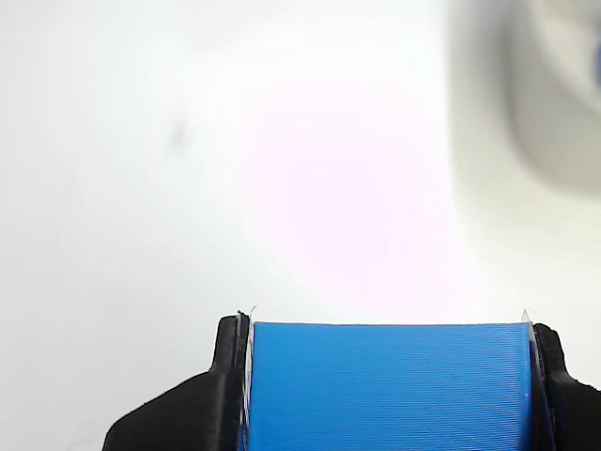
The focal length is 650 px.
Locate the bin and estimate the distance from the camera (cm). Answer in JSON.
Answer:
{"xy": [554, 94], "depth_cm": 40.6}

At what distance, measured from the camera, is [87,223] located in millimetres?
361

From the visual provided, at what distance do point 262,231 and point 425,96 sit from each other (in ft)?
0.446

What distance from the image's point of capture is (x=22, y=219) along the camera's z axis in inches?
14.05

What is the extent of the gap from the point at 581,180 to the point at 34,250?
344mm

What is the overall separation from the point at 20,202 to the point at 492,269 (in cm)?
29.0

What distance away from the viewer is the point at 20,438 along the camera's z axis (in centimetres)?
29.8

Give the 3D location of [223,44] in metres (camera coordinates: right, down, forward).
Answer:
(-0.062, -0.120, 0.405)

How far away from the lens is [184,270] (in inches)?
13.99

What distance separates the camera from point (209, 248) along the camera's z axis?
1.190ft

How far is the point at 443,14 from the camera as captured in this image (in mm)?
416

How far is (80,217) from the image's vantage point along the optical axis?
1.188 ft

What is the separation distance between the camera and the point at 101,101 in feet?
1.311

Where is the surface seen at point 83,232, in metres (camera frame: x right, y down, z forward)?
(-0.138, 0.003, 0.358)

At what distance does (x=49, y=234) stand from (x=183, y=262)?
86mm
